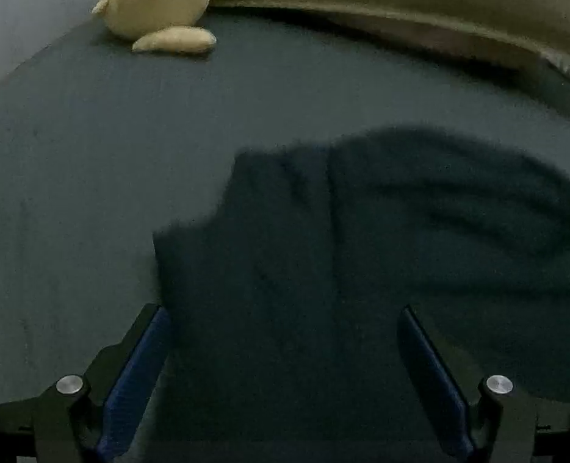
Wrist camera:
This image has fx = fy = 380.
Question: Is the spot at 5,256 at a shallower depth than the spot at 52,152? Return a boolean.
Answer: true

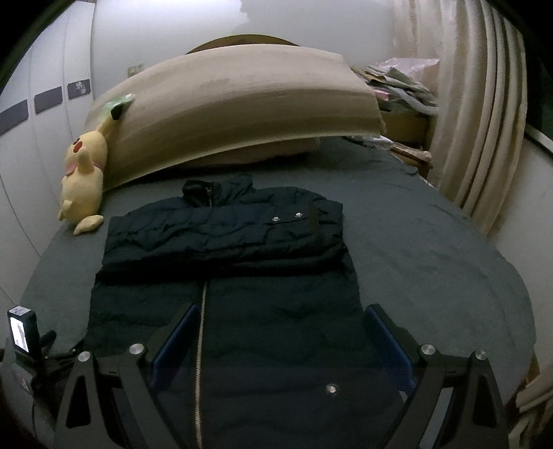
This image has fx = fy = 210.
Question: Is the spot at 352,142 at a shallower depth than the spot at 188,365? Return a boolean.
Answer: false

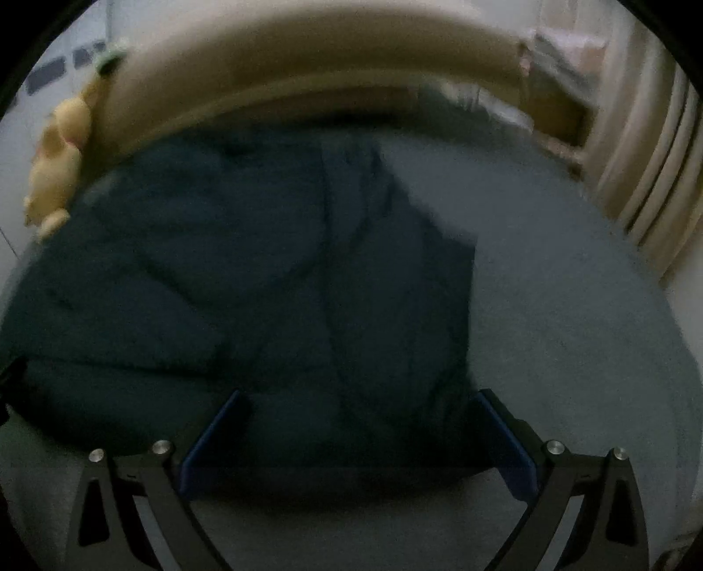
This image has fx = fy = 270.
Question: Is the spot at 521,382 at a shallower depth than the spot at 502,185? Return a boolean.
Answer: true

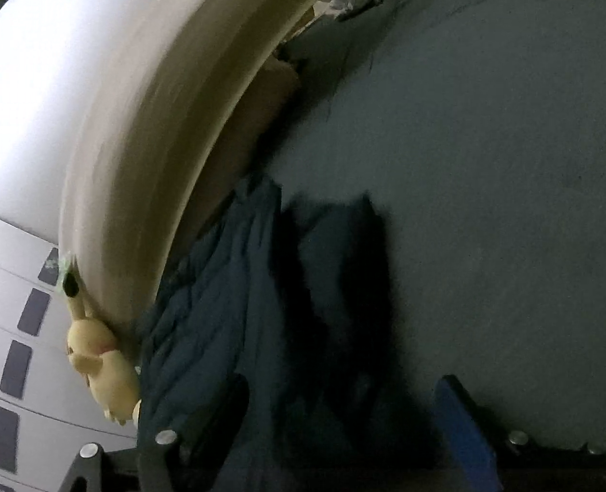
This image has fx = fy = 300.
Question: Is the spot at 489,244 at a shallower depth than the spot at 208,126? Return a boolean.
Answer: true

